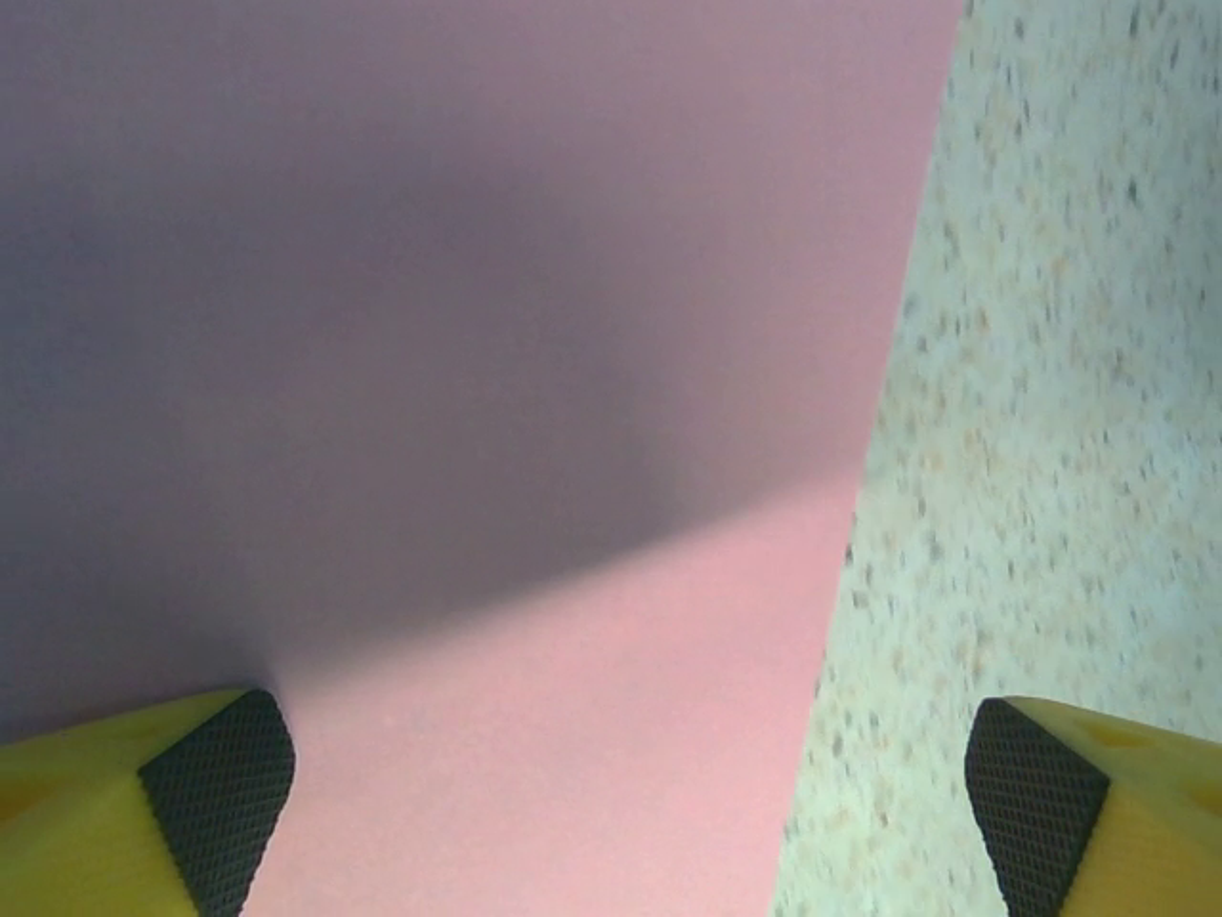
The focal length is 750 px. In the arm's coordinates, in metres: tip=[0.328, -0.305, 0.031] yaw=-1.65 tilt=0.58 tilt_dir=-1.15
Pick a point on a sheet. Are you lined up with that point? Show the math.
Sheet: pixel (478, 383)
Spot straight below the gripper: (553, 663)
Offset right in the picture ≈ -0.010 m
Offset up in the picture ≈ 0.042 m
Picture right, in the arm's axes = (cos(yaw), sin(yaw)) = (cos(-1.65), sin(-1.65)) = (-0.079, -0.997)
Picture up, in the arm's axes = (-sin(yaw), cos(yaw)) = (0.997, -0.079)
Move = offset right × picture right + offset up × picture up = -0.010 × (-0.079, -0.997) + 0.042 × (0.997, -0.079) = (0.043, 0.007) m
Target = tip + move = (0.328, -0.305) + (0.043, 0.007) = (0.371, -0.298) m
Distance to move = √(0.043² + 0.007²) = 0.044 m
Lined up (within 0.02 m)? 0.044 ≥ 0.02, so no
